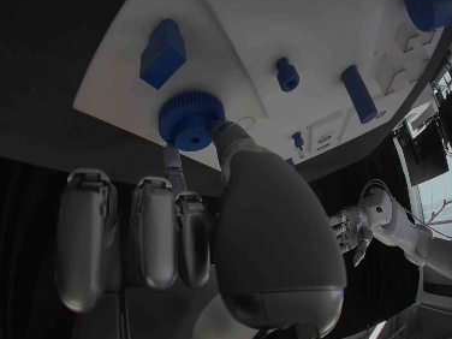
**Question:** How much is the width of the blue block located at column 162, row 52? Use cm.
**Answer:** 2.6 centimeters.

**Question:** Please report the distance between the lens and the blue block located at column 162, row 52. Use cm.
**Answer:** 6.2 centimeters.

